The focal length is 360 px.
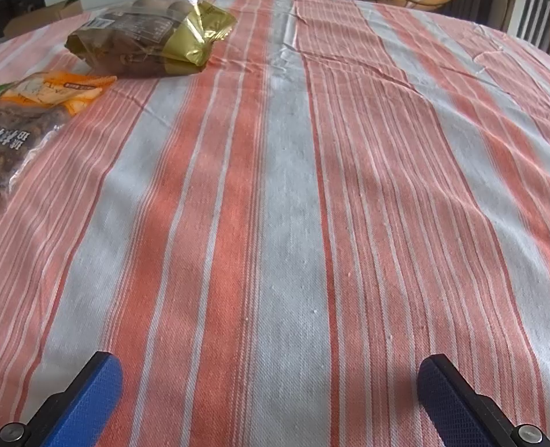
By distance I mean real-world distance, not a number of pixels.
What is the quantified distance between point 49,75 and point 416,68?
0.302 meters

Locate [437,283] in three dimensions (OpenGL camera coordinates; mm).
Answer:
(66, -23, -134)

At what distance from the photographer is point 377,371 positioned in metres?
0.111

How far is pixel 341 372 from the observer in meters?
0.111

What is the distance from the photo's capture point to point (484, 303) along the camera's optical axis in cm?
12.8

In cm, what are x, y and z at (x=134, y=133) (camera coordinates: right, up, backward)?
(-8.6, 5.6, -20.3)

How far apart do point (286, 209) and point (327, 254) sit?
3.0cm

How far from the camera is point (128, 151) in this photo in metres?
0.192

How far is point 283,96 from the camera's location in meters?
0.229

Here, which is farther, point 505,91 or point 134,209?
point 505,91

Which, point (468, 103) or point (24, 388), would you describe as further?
point (468, 103)

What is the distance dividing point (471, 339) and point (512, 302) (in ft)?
0.108

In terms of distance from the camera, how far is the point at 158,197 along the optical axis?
0.544ft

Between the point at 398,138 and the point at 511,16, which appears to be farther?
the point at 511,16

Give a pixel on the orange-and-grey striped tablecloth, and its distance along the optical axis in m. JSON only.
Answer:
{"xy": [288, 231], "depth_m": 0.152}

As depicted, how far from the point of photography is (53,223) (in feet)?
0.513

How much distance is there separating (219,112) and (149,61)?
0.086 metres

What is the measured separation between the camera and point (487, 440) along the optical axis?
60 mm
